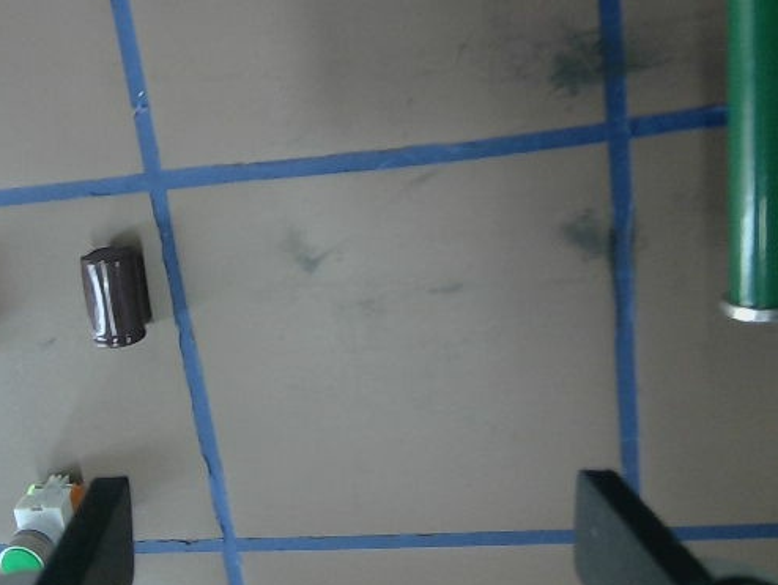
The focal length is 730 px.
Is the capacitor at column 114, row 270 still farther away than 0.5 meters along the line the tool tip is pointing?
nope
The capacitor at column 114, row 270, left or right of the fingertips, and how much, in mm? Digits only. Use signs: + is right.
-108
